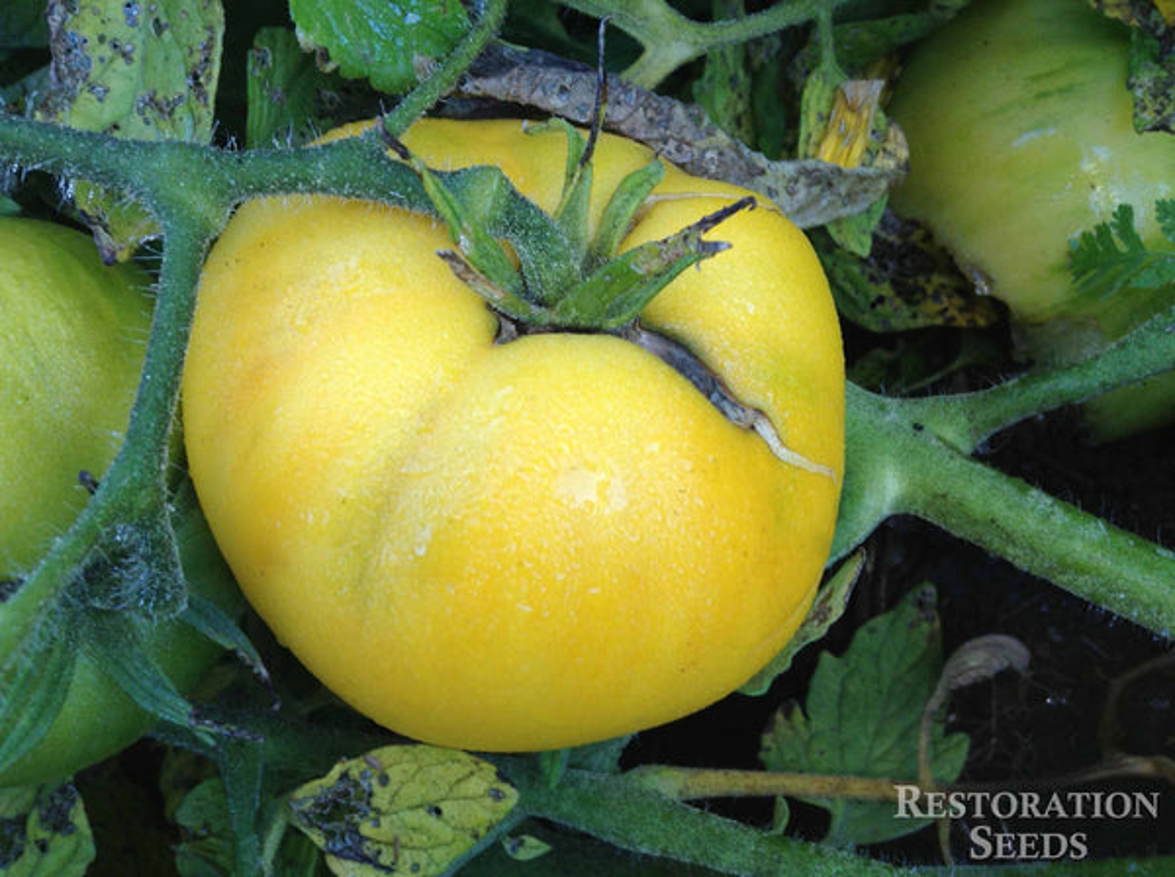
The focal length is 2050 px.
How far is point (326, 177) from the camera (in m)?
0.270
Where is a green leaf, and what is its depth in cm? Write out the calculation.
Location: (870, 719)
Endpoints: (827, 840), (921, 588)
Size in the image = sqrt((921 - 827)**2 + (840 - 588)**2) = 269 px
Actual size ~ 4.8 cm
Distance = focal length * actual size / size in the image = 2050 * 4.8 / 269 = 36.6 cm
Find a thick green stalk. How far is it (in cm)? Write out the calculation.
Location: (1050, 386)
Endpoints: (929, 427), (1174, 341)
Size in the image = sqrt((1174 - 929)**2 + (427 - 341)**2) = 260 px
Actual size ~ 4.2 cm
Distance = focal length * actual size / size in the image = 2050 * 4.2 / 260 = 33.1 cm
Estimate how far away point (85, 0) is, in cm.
29.6
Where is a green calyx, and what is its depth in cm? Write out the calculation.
Location: (561, 241)
Endpoints: (435, 210), (721, 249)
Size in the image = sqrt((721 - 435)**2 + (249 - 210)**2) = 289 px
Actual size ~ 3.7 cm
Distance = focal length * actual size / size in the image = 2050 * 3.7 / 289 = 26.2 cm
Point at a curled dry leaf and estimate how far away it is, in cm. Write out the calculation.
Location: (676, 136)
Endpoints: (476, 61), (872, 202)
Size in the image = sqrt((872 - 476)**2 + (202 - 61)**2) = 420 px
Actual size ~ 6.4 cm
Distance = focal length * actual size / size in the image = 2050 * 6.4 / 420 = 31.2 cm
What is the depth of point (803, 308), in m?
0.283
